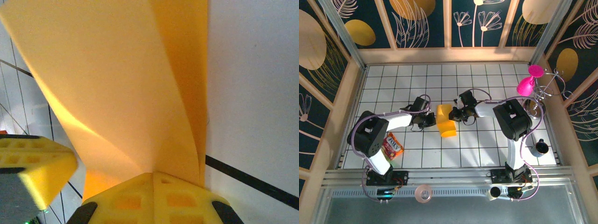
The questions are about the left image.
end effector lateral offset to the folded paper at pixel (122, 84): left by 0.014 m
